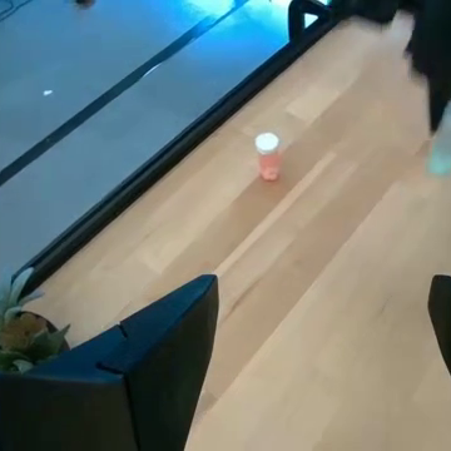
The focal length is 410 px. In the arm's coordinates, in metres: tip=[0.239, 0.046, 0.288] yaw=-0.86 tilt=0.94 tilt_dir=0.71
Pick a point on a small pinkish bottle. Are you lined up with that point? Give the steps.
Small pinkish bottle: at (266, 142)
Going straight down, the gripper lands at: (297, 441)
Error right in the picture ≈ -0.033 m
Error up in the picture ≈ 0.296 m
Picture right, in the arm's axes = (cos(yaw), sin(yaw)) = (cos(-0.86), sin(-0.86)) = (0.652, -0.758)
Picture up, in the arm's axes = (-sin(yaw), cos(yaw)) = (0.758, 0.652)
Move = error right * picture right + error up * picture up = -0.033 * (0.652, -0.758) + 0.296 * (0.758, 0.652) = (0.203, 0.218) m
New position = tip + move = (0.239, 0.046) + (0.203, 0.218) = (0.442, 0.264) m
Length of the move = sqrt(0.203^2 + 0.218^2) = 0.298 m
Lined up (within 0.02 m)? 0.298 >= 0.02, so no
